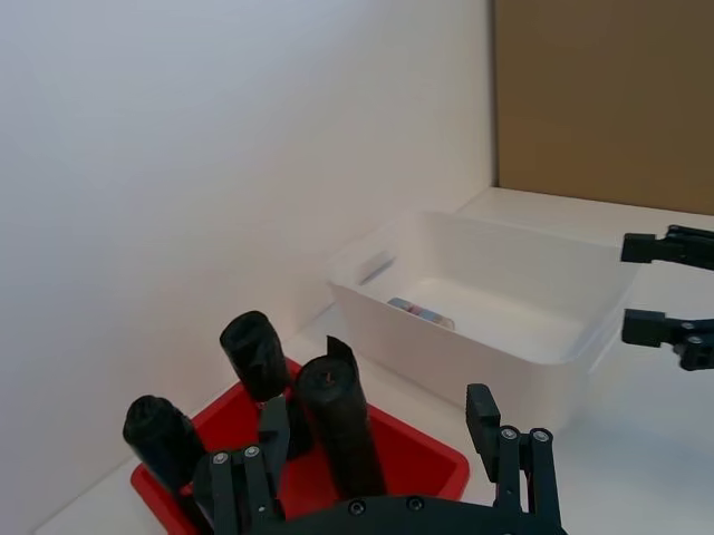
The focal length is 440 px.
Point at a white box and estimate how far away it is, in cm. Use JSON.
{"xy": [533, 300], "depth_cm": 55.3}
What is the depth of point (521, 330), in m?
0.537
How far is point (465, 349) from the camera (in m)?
0.390
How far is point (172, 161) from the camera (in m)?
0.440
